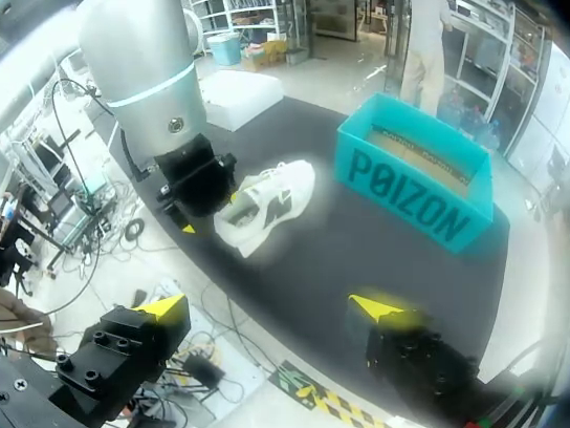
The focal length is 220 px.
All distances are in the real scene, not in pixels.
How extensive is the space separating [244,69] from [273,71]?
54.3cm

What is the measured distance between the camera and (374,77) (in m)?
2.68

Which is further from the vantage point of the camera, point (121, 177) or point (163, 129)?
point (121, 177)

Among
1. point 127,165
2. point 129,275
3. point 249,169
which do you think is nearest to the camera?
point 249,169

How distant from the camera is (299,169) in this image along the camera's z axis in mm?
524

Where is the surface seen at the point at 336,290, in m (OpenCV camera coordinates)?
(0.108, 0.154, 0.427)

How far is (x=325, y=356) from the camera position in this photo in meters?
0.35

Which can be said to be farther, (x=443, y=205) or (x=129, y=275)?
(x=129, y=275)

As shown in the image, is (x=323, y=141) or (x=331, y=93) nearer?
(x=323, y=141)

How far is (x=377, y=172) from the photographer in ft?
1.52

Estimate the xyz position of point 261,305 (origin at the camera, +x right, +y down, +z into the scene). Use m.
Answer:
(-0.046, 0.185, 0.418)

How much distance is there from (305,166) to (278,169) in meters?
0.07

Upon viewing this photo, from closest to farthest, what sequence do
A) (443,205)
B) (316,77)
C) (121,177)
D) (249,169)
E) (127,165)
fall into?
(443,205) < (249,169) < (127,165) < (121,177) < (316,77)

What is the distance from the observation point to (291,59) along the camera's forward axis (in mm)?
2901

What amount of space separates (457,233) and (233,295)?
1.709 feet

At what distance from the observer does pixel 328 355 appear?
13.98 inches

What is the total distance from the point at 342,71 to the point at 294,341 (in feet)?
11.46

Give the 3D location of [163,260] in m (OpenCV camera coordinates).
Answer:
(-0.802, 0.309, 1.294)

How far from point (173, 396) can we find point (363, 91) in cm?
328.4

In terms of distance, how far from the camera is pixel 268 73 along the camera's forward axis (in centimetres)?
281.1

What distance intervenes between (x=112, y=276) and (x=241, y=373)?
118.6 cm

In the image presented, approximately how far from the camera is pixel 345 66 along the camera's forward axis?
9.555 feet

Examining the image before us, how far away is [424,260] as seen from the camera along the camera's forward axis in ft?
1.44
